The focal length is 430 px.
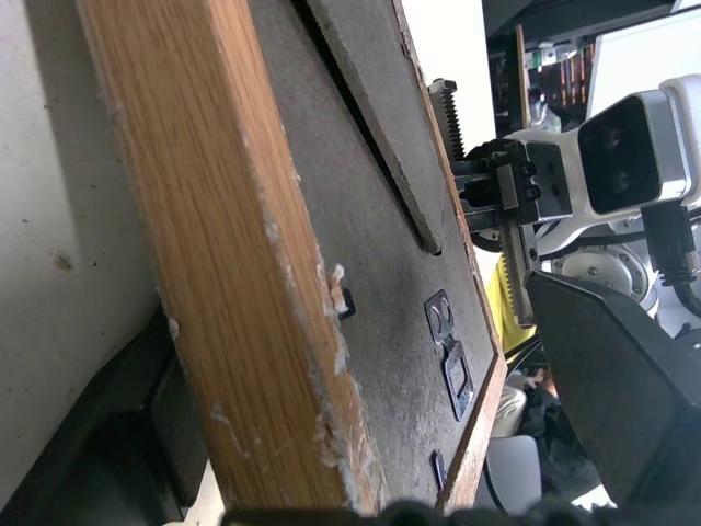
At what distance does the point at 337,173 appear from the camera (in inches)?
3.40

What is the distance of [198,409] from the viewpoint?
58 mm

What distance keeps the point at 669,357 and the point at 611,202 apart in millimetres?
142

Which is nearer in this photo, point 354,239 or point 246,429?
point 246,429

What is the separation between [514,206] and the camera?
197 millimetres

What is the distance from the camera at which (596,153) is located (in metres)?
0.187

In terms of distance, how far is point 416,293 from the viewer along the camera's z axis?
117mm

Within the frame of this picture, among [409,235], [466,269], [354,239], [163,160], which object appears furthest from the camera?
[466,269]

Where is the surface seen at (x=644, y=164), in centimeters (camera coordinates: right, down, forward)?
(11.3, -3.8, 16.4)

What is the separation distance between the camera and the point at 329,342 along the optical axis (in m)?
0.060

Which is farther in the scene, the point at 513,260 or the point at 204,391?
the point at 513,260

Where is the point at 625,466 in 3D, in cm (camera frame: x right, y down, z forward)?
(4.4, 3.2, 6.8)

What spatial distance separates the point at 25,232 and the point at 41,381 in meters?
0.023

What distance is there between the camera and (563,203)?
7.79 inches

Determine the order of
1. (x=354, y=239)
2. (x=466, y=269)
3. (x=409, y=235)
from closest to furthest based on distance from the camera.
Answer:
1. (x=354, y=239)
2. (x=409, y=235)
3. (x=466, y=269)

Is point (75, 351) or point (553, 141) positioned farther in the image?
point (553, 141)

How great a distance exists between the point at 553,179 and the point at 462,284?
77 mm

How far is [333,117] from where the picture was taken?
0.093 metres

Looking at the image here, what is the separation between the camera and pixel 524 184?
0.639ft

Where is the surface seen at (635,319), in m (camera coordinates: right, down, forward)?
(0.047, 0.009, 0.070)

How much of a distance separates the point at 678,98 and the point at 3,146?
0.206m

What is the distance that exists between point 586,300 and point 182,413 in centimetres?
7.2

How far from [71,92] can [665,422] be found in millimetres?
108
